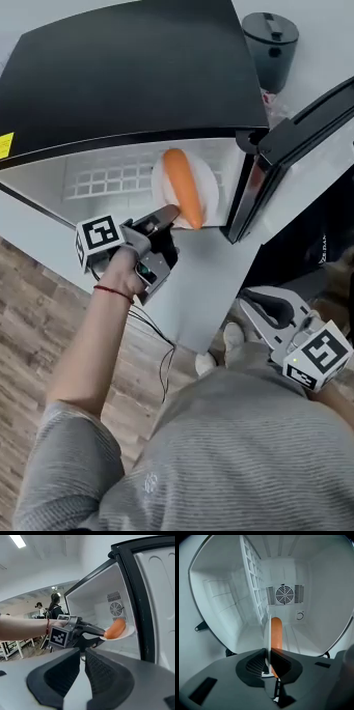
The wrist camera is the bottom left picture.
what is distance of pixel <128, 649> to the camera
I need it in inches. Approx. 19.0 inches.
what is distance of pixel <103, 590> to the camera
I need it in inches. Approx. 18.5 inches.
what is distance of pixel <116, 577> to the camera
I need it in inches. Approx. 11.9 inches.
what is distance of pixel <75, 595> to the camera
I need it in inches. Approx. 17.9 inches.
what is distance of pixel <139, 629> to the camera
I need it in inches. Approx. 7.1 inches.
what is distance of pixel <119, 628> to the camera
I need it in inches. Approx. 11.4 inches.
